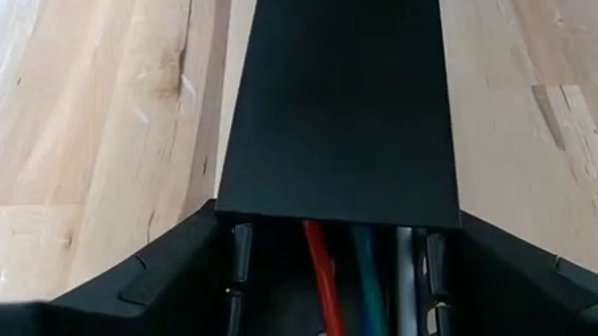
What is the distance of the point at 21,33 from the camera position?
186 millimetres

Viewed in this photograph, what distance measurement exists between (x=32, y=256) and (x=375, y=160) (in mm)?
116

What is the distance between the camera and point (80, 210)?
145mm

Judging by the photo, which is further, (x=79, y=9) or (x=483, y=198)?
(x=79, y=9)

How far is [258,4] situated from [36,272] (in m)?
0.108

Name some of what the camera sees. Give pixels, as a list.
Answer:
- cables (372,294)

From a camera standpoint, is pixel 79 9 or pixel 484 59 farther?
pixel 79 9

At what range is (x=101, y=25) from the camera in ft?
0.610

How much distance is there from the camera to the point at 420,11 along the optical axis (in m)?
0.111

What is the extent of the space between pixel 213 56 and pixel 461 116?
0.100 metres

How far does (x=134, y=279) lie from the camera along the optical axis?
0.221ft

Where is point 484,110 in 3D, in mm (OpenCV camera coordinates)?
(68, -21, 157)

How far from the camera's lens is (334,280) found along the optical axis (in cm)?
10.5

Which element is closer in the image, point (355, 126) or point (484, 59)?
point (355, 126)

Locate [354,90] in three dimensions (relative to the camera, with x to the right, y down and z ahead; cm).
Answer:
(1.3, -1.8, 9.9)

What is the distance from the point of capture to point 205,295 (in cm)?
8.1

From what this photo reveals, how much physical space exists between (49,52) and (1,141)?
45 mm

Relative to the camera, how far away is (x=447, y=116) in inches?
3.83
